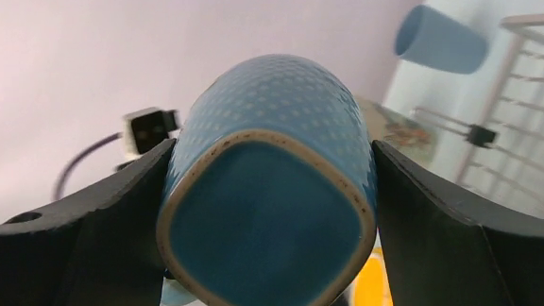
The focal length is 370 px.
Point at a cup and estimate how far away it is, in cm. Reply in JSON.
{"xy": [433, 41], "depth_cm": 47.0}
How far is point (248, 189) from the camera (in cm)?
9.0
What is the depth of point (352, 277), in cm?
9.5
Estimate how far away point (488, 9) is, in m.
0.53
